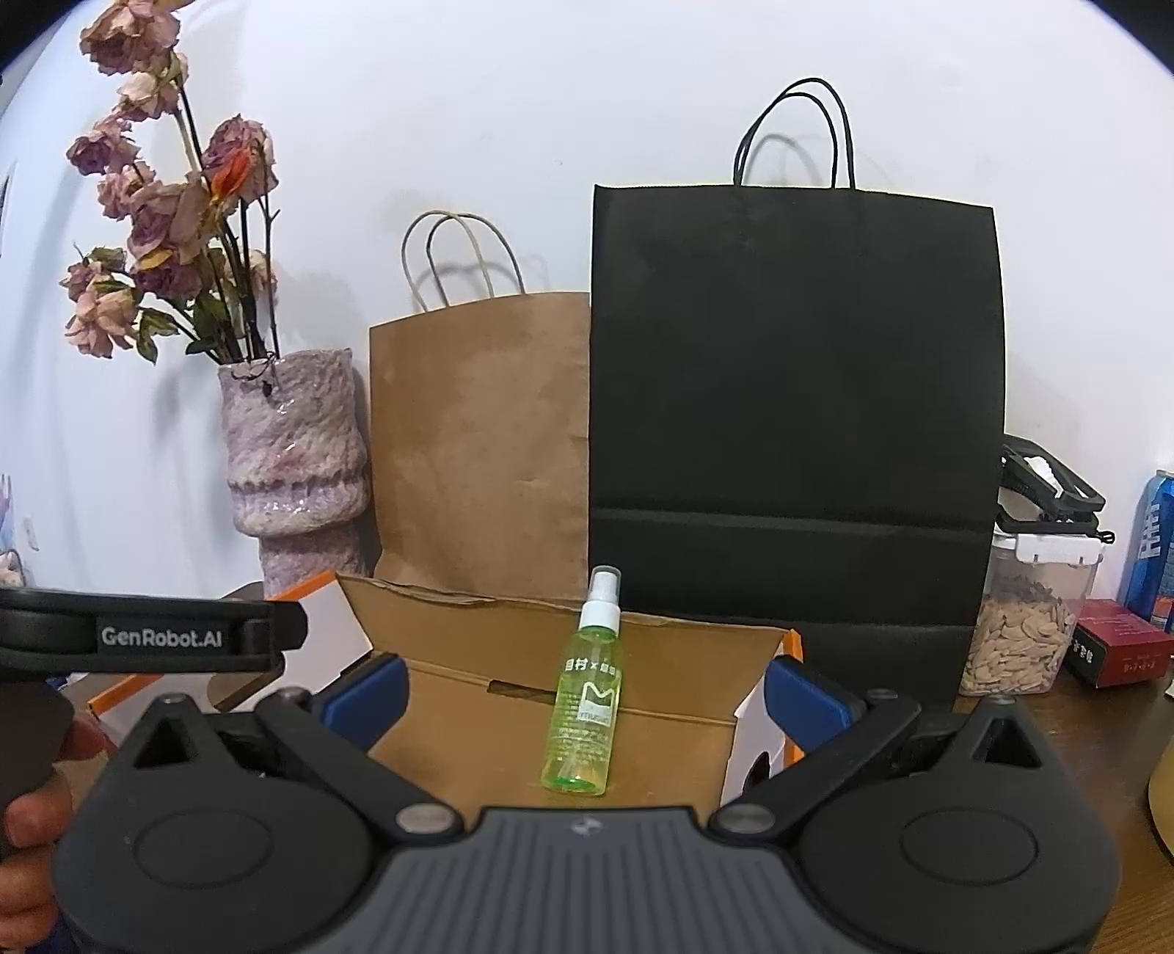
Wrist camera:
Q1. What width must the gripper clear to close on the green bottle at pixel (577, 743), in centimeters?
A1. 3.2 cm

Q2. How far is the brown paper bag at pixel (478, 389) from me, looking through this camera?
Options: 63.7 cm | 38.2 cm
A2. 38.2 cm

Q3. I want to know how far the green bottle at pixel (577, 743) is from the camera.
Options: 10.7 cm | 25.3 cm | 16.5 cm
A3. 25.3 cm

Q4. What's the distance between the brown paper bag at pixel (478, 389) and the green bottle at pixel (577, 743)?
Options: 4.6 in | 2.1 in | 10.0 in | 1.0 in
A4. 10.0 in

